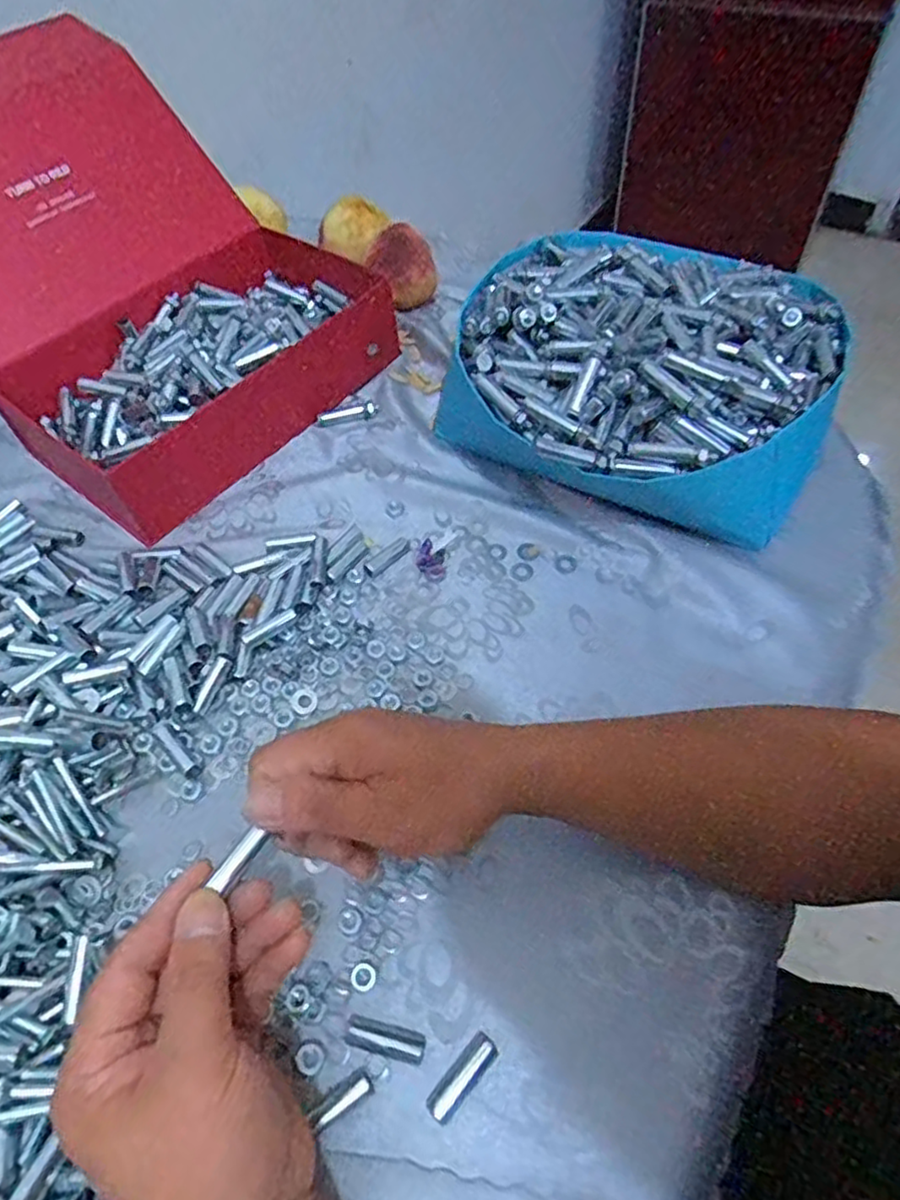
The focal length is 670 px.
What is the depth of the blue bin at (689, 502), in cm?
53.1
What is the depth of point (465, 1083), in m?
0.312
